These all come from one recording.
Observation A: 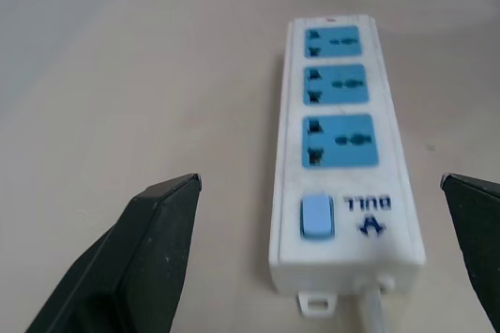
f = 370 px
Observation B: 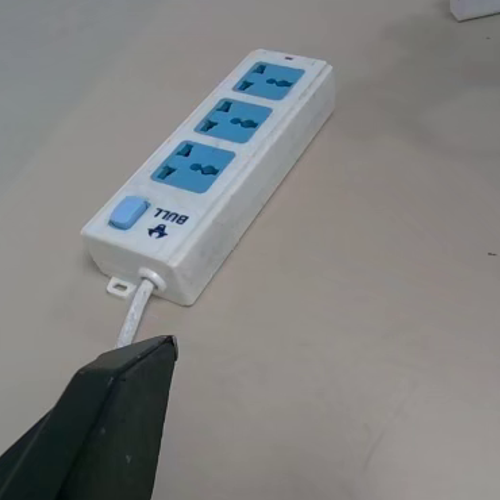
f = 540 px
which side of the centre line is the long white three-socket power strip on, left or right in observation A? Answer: right
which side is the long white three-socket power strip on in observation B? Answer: left
